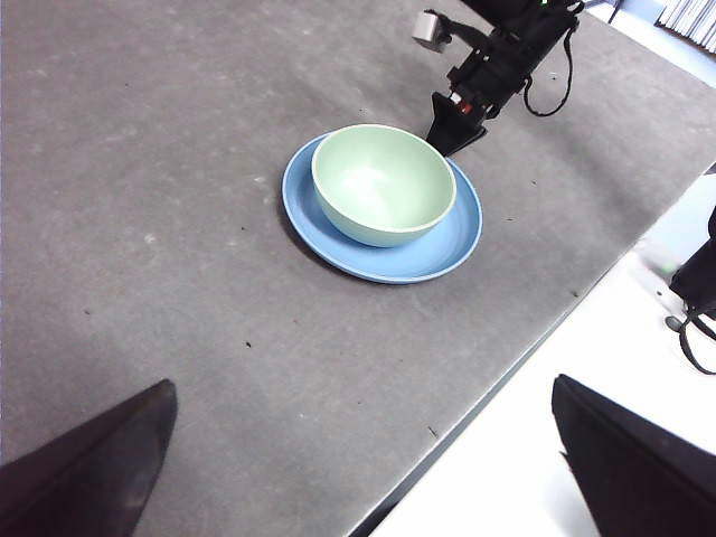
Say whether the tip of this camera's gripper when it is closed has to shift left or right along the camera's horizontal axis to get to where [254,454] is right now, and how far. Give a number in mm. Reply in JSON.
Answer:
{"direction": "left", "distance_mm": 78}

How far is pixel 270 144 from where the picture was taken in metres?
0.551

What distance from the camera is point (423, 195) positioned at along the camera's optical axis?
0.524m

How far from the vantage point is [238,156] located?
530mm

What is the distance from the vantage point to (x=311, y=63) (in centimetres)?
66.2

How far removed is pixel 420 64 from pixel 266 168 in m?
0.319

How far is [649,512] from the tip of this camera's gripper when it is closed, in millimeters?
61

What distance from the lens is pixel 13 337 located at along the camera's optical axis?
36.7 centimetres

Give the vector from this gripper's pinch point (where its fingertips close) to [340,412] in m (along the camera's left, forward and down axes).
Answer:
(0.020, 0.259, 0.078)

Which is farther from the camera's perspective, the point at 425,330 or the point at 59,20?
the point at 59,20

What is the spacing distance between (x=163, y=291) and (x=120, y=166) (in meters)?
0.155

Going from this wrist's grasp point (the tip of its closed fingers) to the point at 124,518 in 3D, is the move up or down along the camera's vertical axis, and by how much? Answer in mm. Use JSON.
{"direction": "down", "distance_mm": 20}

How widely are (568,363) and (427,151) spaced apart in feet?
0.791

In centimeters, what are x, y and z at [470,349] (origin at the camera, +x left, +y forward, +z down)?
(-9.0, 44.1, 7.0)

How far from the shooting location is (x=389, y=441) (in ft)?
1.233

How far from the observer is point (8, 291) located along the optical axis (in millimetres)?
387

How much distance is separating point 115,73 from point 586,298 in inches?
22.06

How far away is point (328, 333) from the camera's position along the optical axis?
0.421 metres

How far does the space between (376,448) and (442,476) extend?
0.052 meters

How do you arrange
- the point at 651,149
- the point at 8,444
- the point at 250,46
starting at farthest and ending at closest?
1. the point at 651,149
2. the point at 250,46
3. the point at 8,444

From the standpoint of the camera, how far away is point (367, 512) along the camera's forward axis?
0.344 m

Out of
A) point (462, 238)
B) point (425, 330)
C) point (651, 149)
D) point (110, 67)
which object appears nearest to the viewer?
point (425, 330)

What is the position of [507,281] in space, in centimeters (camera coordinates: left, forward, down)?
(-13.8, 49.9, 1.2)

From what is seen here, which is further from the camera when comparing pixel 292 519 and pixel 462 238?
pixel 462 238

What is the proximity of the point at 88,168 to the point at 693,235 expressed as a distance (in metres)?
0.659

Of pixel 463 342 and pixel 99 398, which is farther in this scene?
pixel 463 342

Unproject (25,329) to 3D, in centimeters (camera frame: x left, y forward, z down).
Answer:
(24.9, 37.2, 4.4)
